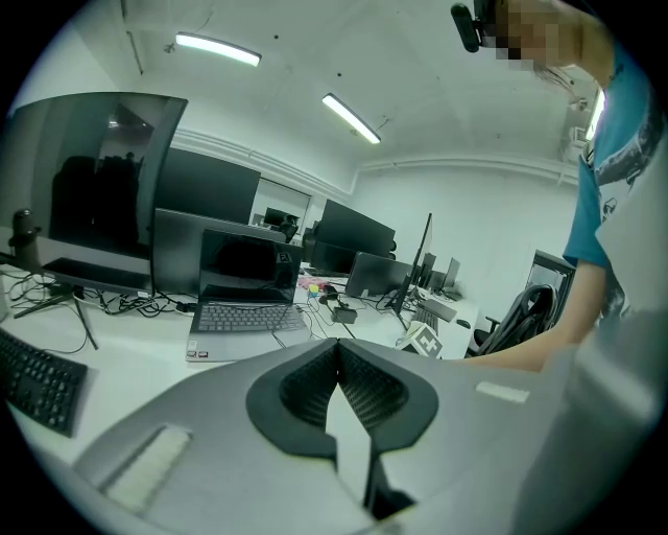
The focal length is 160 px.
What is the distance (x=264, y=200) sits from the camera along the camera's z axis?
9.694ft

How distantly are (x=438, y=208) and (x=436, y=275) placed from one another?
1442 mm

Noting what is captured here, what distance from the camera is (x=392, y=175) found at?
9.692 feet

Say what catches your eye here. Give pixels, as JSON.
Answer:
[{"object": "black keyboard", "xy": [38, 382]}]

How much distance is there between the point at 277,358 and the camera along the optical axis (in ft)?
0.236

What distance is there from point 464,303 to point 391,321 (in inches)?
63.57

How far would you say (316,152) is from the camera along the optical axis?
2853 millimetres

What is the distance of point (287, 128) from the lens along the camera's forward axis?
2.346 meters

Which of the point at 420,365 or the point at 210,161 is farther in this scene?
the point at 210,161

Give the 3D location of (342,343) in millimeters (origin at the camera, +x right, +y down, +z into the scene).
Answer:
(5, 53, 100)

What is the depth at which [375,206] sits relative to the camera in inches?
125.82

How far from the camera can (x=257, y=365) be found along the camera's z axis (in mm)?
64

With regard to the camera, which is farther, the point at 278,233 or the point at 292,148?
the point at 292,148

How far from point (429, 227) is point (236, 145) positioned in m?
2.983

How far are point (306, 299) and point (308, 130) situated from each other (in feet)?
11.337

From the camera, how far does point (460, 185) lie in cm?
204.7

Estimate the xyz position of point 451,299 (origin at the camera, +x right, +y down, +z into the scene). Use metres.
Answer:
(1.352, 0.407, 1.584)

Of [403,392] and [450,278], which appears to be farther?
[450,278]
